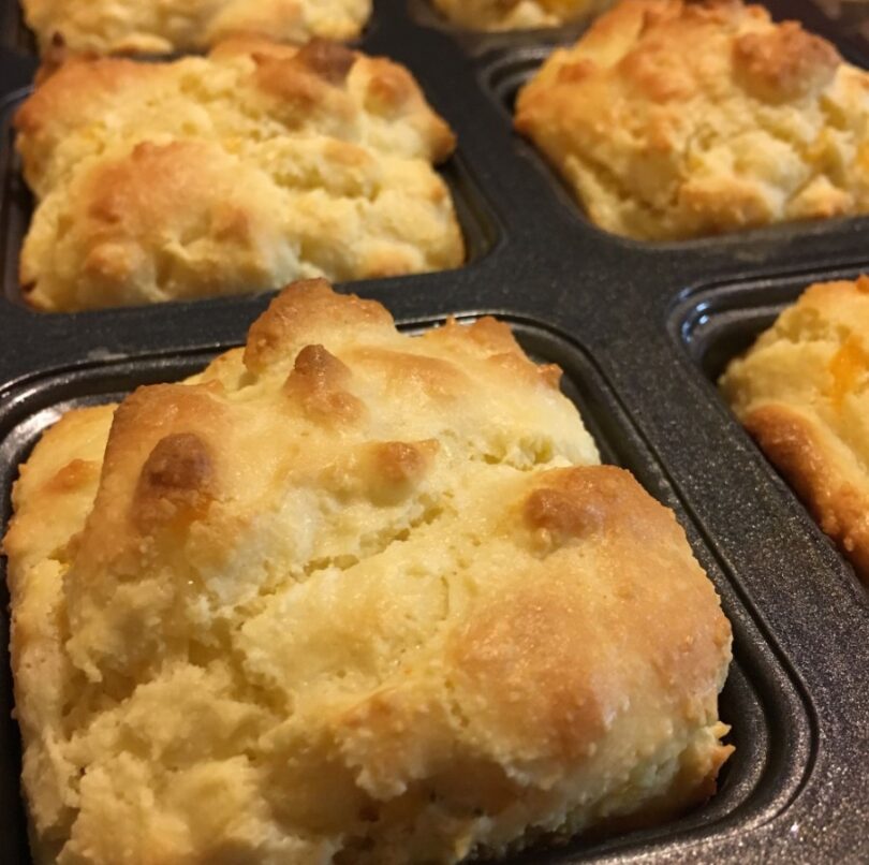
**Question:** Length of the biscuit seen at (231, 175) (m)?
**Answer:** About 0.060 m

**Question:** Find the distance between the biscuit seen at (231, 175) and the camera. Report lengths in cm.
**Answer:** About 23.3 cm

